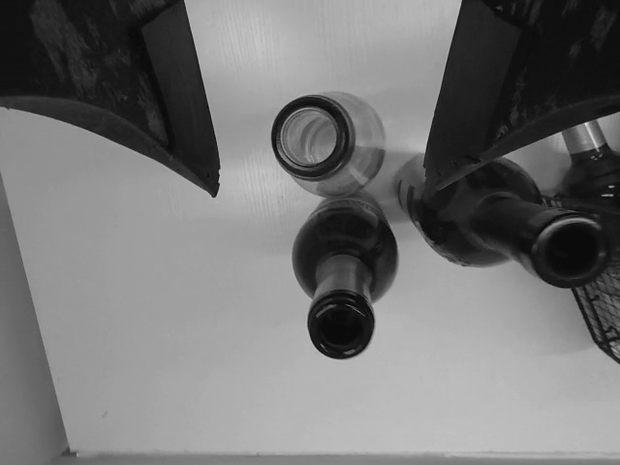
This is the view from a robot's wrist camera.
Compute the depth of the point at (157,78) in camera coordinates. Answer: approximately 90 mm
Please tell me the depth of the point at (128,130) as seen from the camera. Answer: approximately 86 mm
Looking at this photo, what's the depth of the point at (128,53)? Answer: approximately 75 mm
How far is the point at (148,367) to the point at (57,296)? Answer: approximately 156 mm
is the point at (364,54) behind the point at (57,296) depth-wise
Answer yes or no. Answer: no
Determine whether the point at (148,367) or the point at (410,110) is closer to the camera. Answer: the point at (410,110)
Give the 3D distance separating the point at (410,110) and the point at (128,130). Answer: approximately 373 mm
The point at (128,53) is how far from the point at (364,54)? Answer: approximately 375 mm
